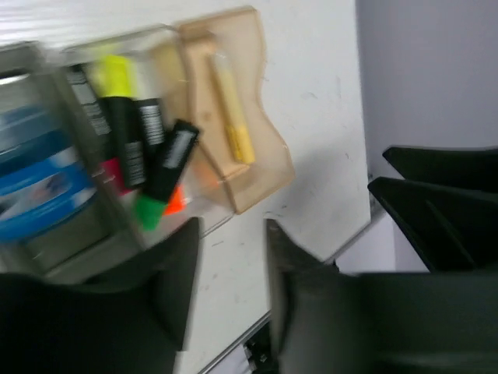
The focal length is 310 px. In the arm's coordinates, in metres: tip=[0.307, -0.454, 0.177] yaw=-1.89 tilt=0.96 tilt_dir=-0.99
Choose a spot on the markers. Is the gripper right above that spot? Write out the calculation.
Markers: at (128, 132)
Spot straight below the gripper: (133, 188)
Error right in the image ≈ 0.000 m
Error up in the image ≈ 0.043 m
Image right, in the arm's axes = (cos(yaw), sin(yaw)) = (cos(-1.89), sin(-1.89)) = (-0.314, -0.949)
Image up, in the arm's axes = (-sin(yaw), cos(yaw)) = (0.949, -0.314)
Move = error right × image right + error up × image up = 0.000 × (-0.314, -0.949) + 0.043 × (0.949, -0.314) = (0.041, -0.014) m
New position = tip + move = (0.307, -0.454) + (0.041, -0.014) = (0.348, -0.468) m
Length of the move = √(0.041² + (-0.014)²) = 0.043 m
Lined up (within 0.02 m)? 0.043 ≥ 0.02, so no
